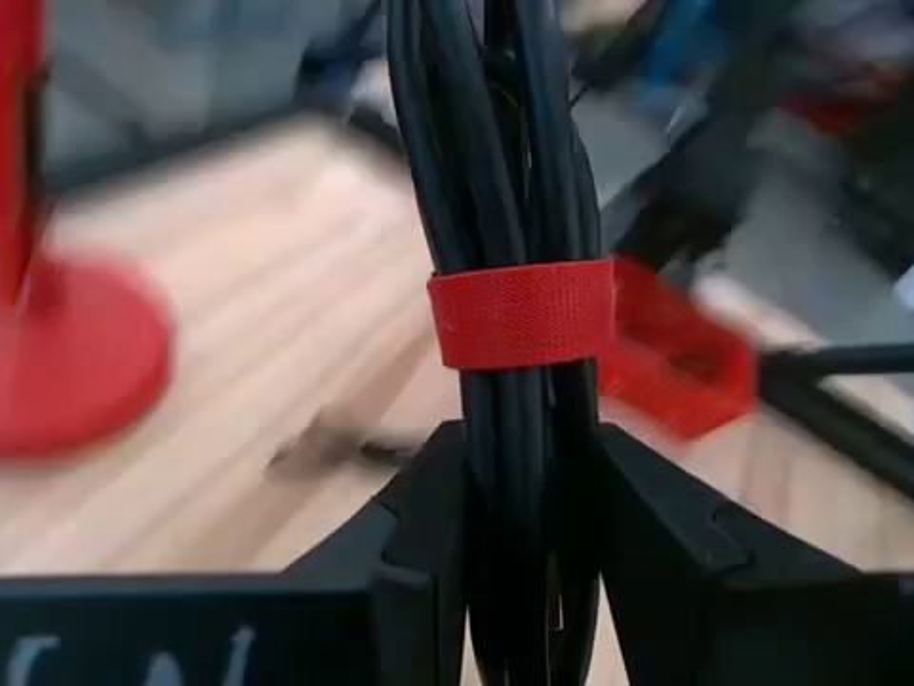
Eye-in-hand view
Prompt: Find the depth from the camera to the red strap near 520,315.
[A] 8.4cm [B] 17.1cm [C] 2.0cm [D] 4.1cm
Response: A

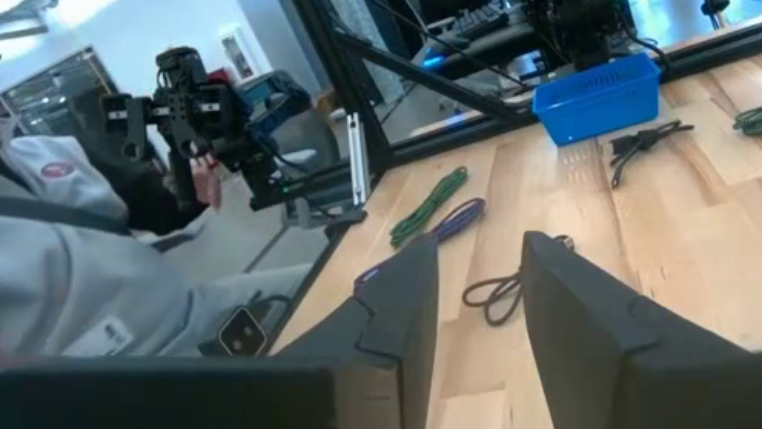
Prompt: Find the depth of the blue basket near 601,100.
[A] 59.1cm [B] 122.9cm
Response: A

